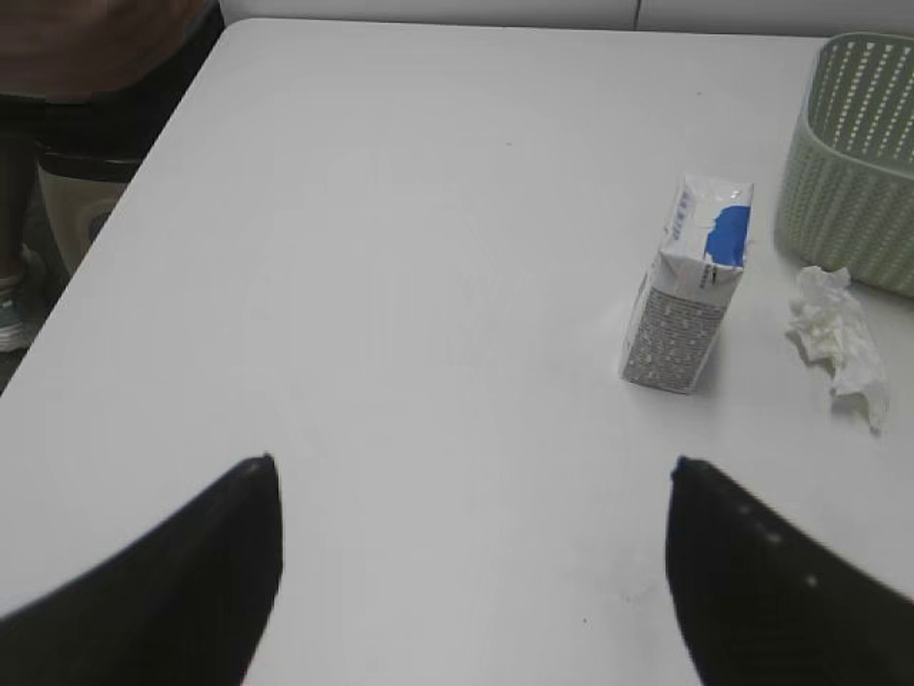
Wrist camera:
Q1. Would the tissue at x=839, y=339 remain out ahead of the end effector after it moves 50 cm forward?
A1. No.

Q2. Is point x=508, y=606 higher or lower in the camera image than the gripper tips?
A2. Lower.

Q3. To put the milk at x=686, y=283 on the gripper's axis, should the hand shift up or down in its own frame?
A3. Down.

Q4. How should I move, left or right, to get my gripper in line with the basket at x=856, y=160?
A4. Right.

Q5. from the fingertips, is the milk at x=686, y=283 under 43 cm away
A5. Yes.

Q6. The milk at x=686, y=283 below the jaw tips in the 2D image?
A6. No.

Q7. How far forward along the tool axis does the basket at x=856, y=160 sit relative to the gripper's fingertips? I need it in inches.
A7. 11 in.

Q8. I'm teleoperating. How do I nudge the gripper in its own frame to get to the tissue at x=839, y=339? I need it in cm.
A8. Right by 21 cm, down by 8 cm, forward by 27 cm.

